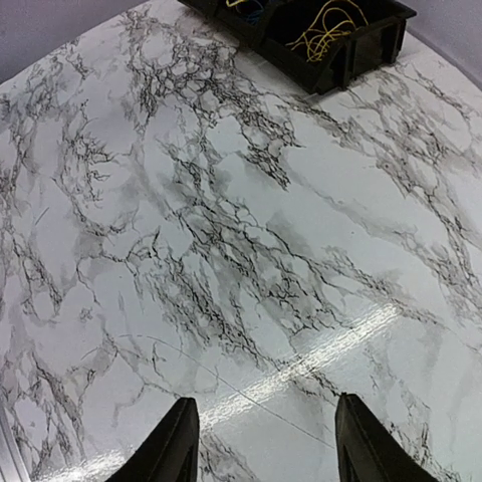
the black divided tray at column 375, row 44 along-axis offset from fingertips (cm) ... 36.8
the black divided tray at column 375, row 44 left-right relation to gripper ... right
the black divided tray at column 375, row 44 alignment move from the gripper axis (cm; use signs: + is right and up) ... 13.5, 14.1
